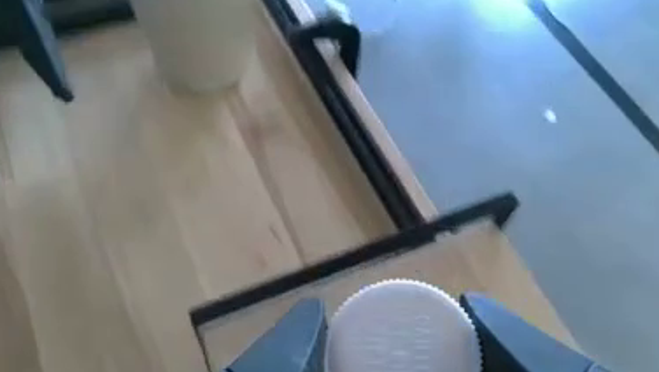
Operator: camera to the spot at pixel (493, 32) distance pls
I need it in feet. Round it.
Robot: 7 ft.
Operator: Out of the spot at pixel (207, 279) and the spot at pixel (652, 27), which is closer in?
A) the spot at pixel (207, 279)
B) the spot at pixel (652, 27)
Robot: A) the spot at pixel (207, 279)
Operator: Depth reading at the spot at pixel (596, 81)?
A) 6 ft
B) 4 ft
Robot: A) 6 ft
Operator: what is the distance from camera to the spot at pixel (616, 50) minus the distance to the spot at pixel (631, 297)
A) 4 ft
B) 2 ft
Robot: B) 2 ft
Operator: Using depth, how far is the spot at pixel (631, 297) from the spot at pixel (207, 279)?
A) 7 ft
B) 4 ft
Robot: B) 4 ft
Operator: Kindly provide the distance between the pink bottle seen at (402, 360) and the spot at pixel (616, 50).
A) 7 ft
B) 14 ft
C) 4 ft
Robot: A) 7 ft
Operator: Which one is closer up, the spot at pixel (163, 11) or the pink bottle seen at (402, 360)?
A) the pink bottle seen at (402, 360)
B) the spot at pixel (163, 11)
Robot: A) the pink bottle seen at (402, 360)
